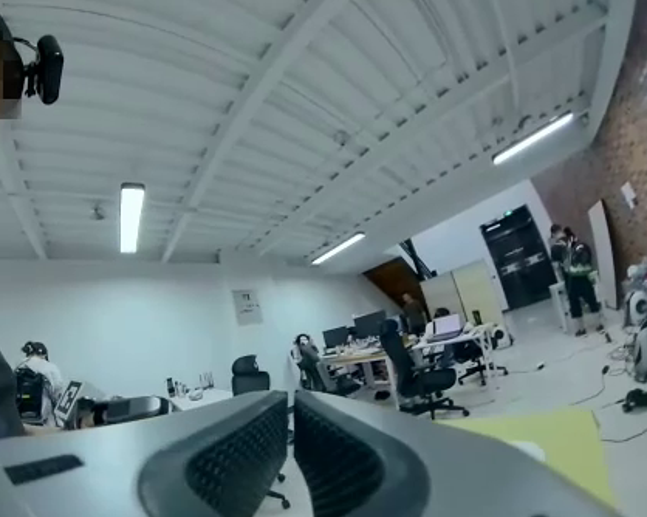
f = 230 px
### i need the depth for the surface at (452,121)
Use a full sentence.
The range from the camera to the surface at (452,121) is 237cm.

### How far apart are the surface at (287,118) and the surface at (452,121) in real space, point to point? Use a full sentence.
A straight line from the surface at (287,118) to the surface at (452,121) would be 186cm long.

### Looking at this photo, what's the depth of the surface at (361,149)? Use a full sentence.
In camera coordinates, the surface at (361,149) has a depth of 251cm.

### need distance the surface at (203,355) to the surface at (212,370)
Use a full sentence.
The surface at (203,355) and the surface at (212,370) sit about 27cm from each other.

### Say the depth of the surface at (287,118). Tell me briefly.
The scene depth at the surface at (287,118) is 187cm.

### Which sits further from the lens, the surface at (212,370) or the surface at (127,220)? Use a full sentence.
From the camera's viewpoint, the farther of the surface at (127,220) and the surface at (212,370) is the surface at (212,370).

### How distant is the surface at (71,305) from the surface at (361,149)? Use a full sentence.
Measured point to point, the surface at (361,149) and the surface at (71,305) are 402cm apart.

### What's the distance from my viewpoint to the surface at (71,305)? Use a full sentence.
The distance between the lens and the surface at (71,305) is 190cm.

